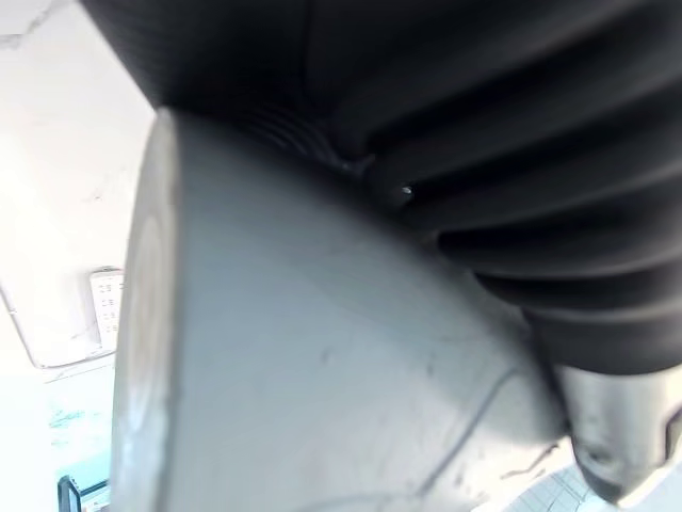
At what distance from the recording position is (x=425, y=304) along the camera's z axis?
0.237 feet

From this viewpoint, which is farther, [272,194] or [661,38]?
[272,194]

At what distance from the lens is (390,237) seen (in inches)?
2.84

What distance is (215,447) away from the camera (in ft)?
0.164

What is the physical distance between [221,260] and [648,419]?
0.100m

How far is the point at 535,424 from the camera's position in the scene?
0.083 meters

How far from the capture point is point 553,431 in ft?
0.285

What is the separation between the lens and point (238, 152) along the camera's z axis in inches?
2.59

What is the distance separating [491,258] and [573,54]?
0.119 ft

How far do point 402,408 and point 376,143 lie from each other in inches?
2.10

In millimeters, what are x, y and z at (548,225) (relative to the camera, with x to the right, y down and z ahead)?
(37, -7, 61)

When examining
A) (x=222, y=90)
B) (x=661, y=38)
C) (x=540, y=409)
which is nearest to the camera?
(x=661, y=38)

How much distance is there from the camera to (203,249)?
0.056m

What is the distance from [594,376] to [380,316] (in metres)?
0.053

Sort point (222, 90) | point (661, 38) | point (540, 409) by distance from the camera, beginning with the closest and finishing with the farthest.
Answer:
point (661, 38) → point (222, 90) → point (540, 409)

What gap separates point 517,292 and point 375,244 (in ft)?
0.109

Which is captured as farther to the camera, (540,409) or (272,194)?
(540,409)

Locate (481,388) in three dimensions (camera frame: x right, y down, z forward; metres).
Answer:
(0.030, 0.029, 0.076)

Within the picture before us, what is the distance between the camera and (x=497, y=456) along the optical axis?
0.253 feet

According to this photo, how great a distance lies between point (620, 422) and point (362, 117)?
9.2 cm

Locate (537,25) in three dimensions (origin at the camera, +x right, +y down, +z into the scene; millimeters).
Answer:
(25, -33, 44)

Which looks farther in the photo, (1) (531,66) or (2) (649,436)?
(2) (649,436)

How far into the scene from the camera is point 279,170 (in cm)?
6.8
